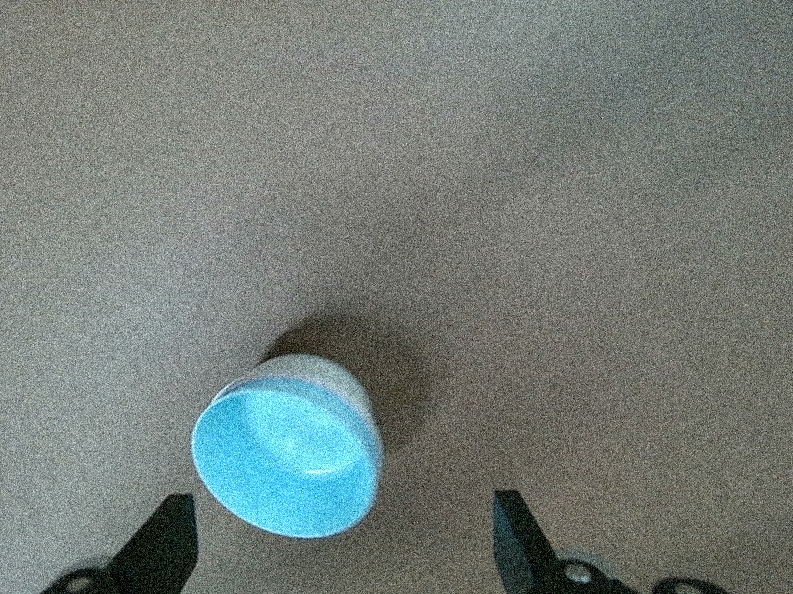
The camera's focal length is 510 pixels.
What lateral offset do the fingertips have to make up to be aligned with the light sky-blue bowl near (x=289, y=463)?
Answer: left: 4.7 cm
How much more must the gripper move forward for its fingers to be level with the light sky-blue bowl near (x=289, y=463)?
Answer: 16.7 cm
